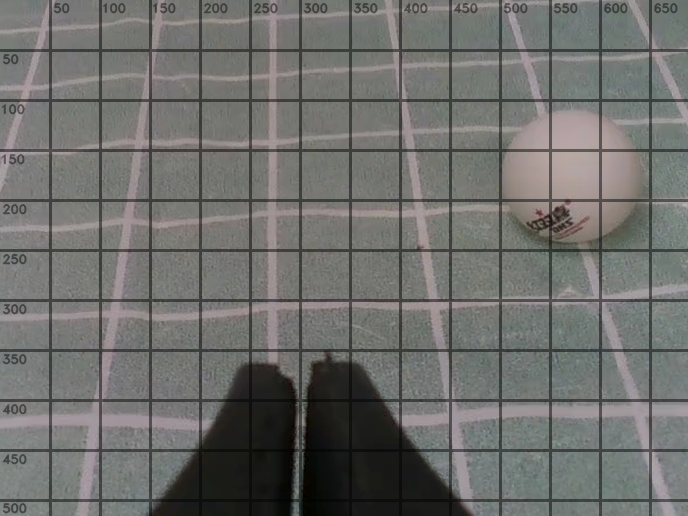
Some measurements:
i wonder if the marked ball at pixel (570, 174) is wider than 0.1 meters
no

